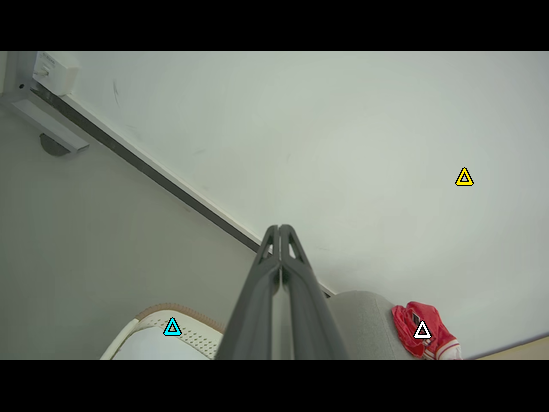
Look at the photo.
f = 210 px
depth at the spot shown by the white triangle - 53.4 cm
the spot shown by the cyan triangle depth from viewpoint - 40.3 cm
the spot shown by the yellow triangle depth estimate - 62.4 cm
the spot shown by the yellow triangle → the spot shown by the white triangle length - 47.6 cm
